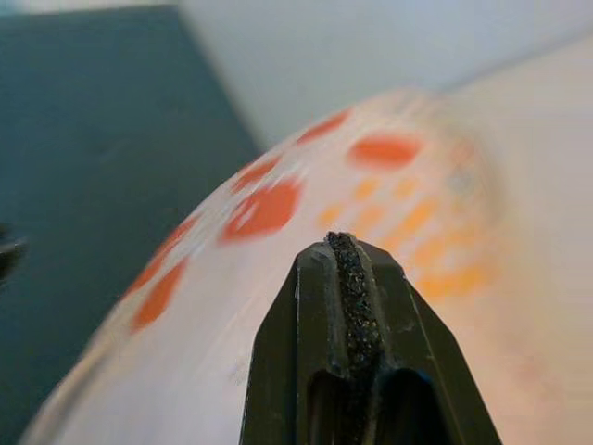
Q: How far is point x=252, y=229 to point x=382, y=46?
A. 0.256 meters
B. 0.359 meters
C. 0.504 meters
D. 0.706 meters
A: D.
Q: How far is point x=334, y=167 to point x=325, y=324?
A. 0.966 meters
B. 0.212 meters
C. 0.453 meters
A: B.
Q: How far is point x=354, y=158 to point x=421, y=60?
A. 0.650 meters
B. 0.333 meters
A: A.
